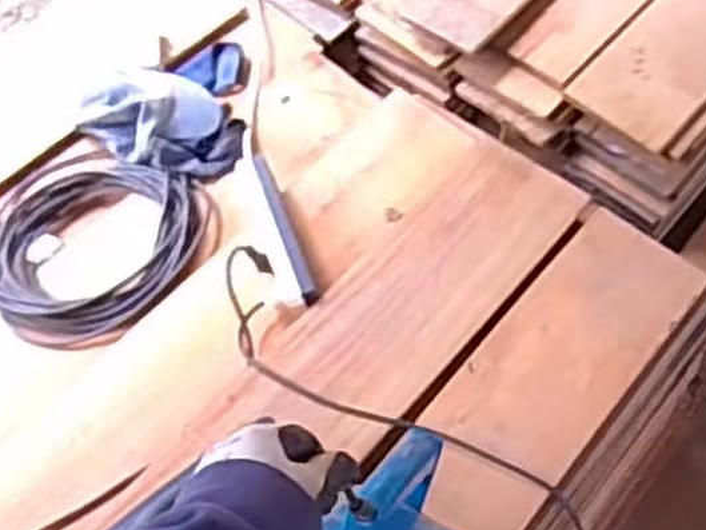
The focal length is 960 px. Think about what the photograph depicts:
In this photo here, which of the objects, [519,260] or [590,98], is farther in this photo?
[590,98]

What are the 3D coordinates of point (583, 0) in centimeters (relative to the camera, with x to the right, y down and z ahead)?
(39.3, -44.8, 162.3)

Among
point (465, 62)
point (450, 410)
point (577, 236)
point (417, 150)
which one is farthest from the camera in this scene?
point (465, 62)

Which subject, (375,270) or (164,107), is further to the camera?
(164,107)

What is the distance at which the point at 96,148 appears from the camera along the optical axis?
5.038 feet

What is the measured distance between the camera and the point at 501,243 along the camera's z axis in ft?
4.32

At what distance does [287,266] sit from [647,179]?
617mm

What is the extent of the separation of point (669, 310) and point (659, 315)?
16 mm

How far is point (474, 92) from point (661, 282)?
1.743ft

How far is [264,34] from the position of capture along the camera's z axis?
5.503ft

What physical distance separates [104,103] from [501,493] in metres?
0.87

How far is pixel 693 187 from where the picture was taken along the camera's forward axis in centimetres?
152.9

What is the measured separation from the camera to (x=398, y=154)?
1451 millimetres

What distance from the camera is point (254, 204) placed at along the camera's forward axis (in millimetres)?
1385

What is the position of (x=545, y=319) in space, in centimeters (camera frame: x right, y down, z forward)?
(25.2, 7.1, 123.7)

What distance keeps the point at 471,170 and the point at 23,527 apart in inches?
29.64

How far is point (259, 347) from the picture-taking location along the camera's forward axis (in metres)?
1.26

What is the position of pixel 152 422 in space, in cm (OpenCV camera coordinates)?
(-24.4, 19.9, 124.9)

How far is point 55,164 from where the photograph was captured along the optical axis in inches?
60.42

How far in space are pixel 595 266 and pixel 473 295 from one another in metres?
0.17

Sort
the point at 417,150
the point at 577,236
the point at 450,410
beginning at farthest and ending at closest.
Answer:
the point at 417,150
the point at 577,236
the point at 450,410

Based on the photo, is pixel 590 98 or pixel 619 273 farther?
pixel 590 98

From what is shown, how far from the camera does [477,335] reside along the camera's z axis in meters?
1.24
